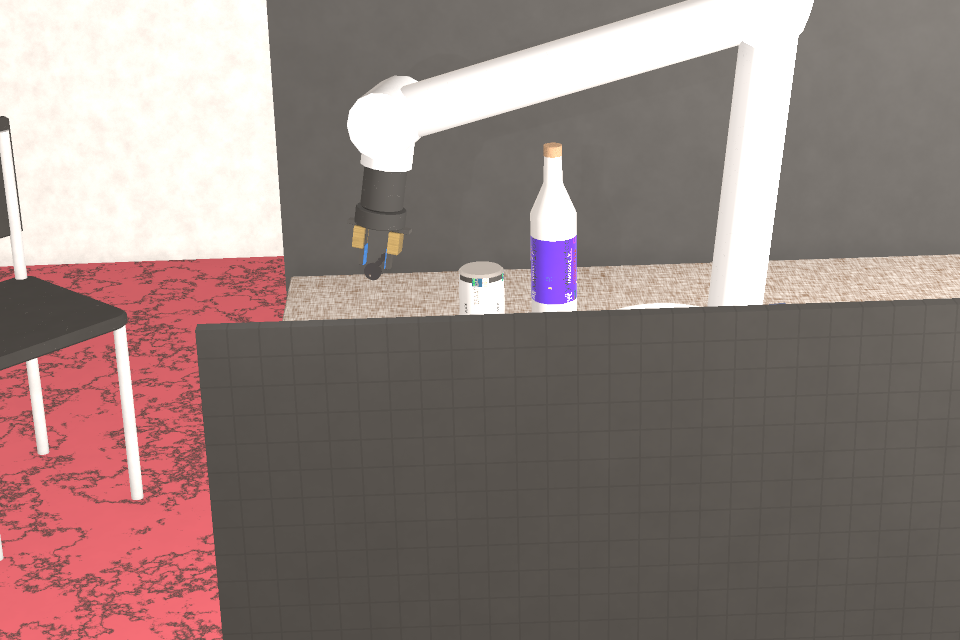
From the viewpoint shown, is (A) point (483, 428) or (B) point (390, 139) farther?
(B) point (390, 139)

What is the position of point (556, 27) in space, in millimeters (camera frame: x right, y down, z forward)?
(132, -504, 2991)

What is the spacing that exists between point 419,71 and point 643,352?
1.152 meters

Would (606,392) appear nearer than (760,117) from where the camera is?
Yes

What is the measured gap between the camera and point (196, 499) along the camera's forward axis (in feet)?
13.259

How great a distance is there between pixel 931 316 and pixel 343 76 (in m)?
1.332

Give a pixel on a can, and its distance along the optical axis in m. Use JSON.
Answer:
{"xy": [481, 288], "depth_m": 2.803}

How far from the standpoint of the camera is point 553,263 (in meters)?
2.837

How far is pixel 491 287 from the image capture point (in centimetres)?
280.6

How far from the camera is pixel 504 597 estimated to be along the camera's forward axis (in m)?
2.110

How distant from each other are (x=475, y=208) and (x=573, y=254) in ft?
1.033

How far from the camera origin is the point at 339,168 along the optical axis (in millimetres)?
3069

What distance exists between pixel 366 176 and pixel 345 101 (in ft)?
1.872

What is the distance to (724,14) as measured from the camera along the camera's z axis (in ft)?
7.388

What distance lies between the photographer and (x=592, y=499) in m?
2.066

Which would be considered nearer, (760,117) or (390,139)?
(760,117)

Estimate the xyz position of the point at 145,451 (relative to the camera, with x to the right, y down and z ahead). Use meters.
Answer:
(-0.826, 0.325, 4.291)

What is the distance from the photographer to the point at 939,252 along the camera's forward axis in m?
3.164
